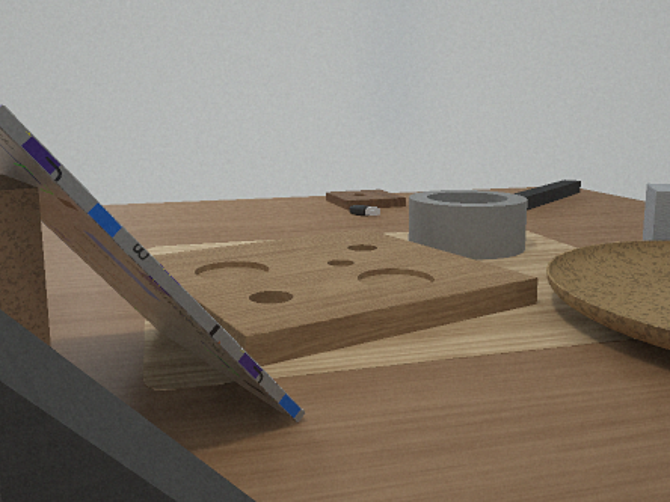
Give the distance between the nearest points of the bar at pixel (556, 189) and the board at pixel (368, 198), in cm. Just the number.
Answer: 12.8
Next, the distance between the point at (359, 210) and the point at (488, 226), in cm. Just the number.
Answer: 25.1
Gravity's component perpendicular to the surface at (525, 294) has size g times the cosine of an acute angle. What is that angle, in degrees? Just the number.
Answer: 90
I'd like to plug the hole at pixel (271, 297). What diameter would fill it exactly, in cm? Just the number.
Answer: 2.8
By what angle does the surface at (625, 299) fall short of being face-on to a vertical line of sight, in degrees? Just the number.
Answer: 0
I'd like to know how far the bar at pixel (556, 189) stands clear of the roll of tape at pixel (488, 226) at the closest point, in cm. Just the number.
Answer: 18.0
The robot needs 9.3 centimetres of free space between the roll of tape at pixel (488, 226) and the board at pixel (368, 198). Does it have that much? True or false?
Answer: True
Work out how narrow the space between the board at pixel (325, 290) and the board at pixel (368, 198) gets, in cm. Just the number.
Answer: 22.8
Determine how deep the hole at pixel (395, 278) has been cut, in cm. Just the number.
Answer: 0.4
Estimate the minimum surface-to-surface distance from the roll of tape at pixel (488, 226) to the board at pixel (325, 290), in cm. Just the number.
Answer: 3.1
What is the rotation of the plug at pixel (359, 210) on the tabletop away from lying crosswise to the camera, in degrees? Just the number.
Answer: 39
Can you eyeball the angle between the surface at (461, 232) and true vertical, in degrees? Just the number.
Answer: 0
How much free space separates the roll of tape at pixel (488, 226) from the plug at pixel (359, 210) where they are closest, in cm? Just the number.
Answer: 12.5
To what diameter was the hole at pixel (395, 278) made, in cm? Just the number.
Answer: 5.3
